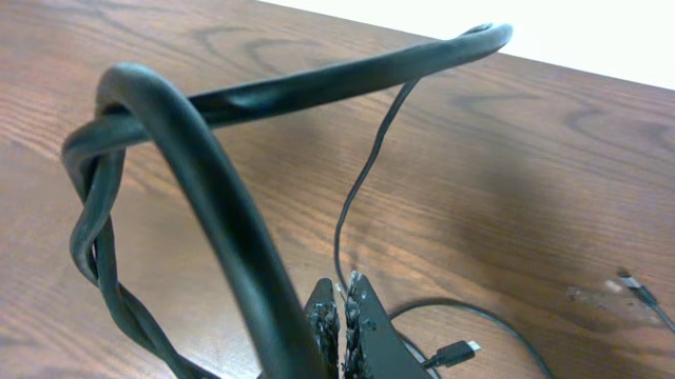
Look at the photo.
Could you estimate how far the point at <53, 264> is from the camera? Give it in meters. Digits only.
0.374

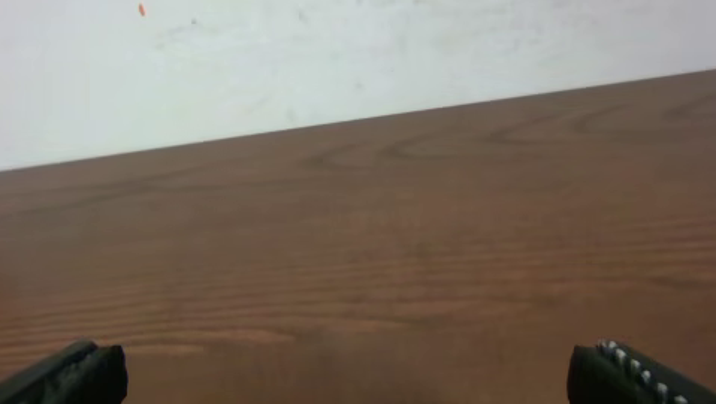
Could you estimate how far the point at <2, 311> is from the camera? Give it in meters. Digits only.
0.382

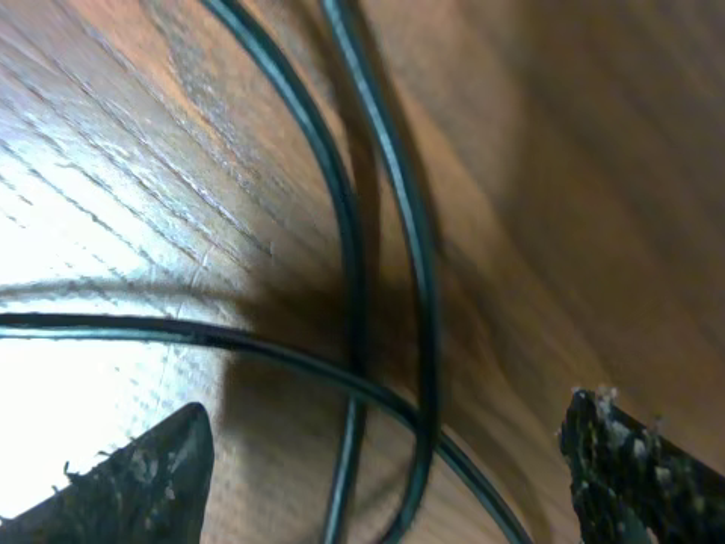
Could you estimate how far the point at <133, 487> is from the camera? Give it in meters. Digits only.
0.077

